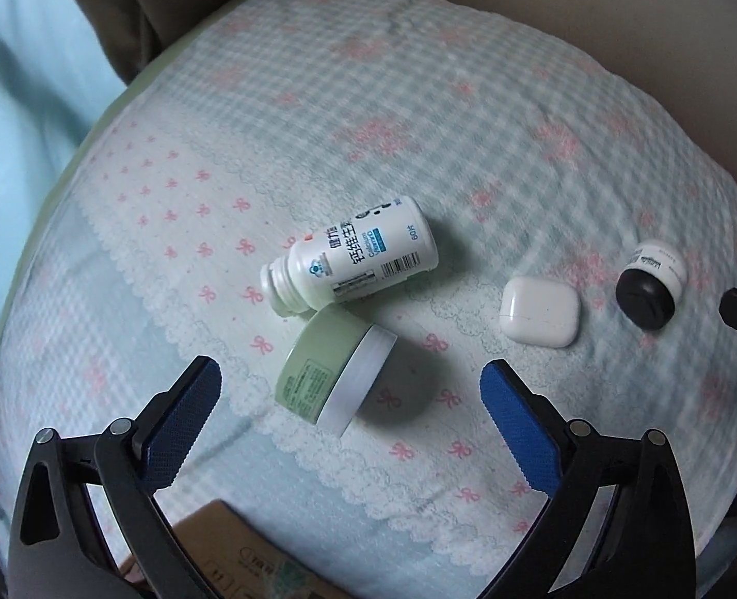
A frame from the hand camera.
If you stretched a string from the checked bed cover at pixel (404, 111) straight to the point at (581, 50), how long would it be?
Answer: 26.8 centimetres
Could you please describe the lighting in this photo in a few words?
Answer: Dim and slightly uneven
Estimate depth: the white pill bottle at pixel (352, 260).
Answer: 16.8 centimetres
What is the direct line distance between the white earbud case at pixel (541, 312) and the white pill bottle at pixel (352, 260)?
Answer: 11.9 centimetres
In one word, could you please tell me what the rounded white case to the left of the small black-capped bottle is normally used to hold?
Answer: Earbuds
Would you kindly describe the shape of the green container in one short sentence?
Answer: It is a short, wide cylinder.
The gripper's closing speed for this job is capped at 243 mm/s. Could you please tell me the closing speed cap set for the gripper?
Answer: 243 mm/s
